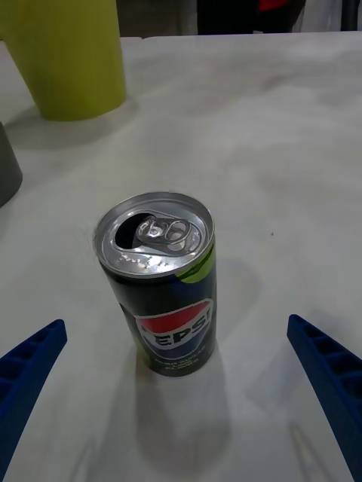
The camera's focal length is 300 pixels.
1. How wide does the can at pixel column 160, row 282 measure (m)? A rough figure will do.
Just about 0.05 metres.
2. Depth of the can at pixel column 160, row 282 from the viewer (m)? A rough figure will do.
Approximately 0.11 metres.
